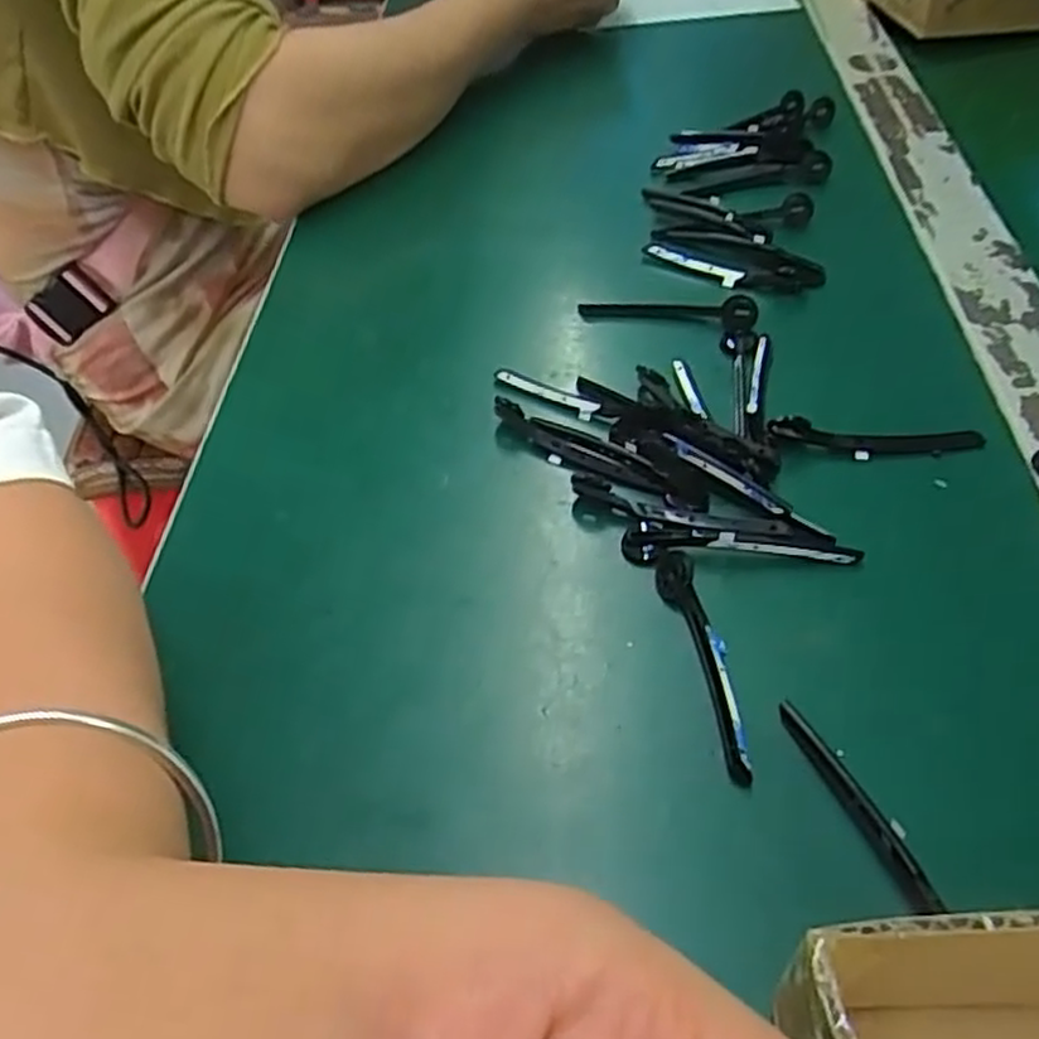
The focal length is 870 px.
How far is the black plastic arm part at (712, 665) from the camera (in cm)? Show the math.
Edges: (665, 552), (751, 784)
True span ≈ 7.2 cm
Apparent span = √((751 - 665)² + (784 - 552)²) = 247 px
Depth = focal length · true span / apparent span = 870 · 7.2 / 247 = 25.4 cm
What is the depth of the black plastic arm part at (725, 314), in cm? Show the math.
Edges: (581, 318), (758, 307)
True span ≈ 7.4 cm
Apparent span = √((758 - 581)² + (318 - 307)²) = 177 px
Depth = focal length · true span / apparent span = 870 · 7.4 / 177 = 36.4 cm
